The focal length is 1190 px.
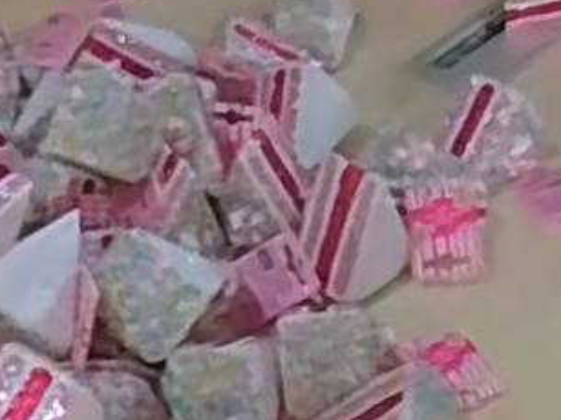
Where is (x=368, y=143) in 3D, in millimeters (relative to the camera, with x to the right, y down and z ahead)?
(63, -48, 858)

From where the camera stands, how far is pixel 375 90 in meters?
1.004

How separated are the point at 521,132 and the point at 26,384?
1.386 ft

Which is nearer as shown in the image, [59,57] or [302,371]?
[302,371]

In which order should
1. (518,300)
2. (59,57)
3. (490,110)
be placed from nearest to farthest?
(518,300) < (490,110) < (59,57)

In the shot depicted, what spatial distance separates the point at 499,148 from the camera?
86.3 centimetres

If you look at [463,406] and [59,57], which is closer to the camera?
[463,406]

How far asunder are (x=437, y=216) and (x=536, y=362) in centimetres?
13.2

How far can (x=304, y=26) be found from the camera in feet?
3.327

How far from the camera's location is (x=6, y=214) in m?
0.734

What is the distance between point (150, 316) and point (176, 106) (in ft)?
0.622

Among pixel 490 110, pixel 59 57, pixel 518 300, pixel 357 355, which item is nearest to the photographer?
pixel 357 355

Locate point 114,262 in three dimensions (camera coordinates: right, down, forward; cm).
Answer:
(-9.9, 3.1, 71.4)

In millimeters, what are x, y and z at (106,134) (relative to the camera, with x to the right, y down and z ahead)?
(-111, -48, 773)

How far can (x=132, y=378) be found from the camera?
67.8cm

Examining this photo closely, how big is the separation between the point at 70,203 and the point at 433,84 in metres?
0.362

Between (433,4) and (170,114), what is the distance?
38.5 centimetres

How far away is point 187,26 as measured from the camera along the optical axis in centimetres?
116.0

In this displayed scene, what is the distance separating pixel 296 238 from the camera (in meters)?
0.800

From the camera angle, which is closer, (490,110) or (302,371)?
(302,371)

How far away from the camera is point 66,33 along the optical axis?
960mm

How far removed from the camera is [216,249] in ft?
2.619

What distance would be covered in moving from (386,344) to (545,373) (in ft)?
0.329
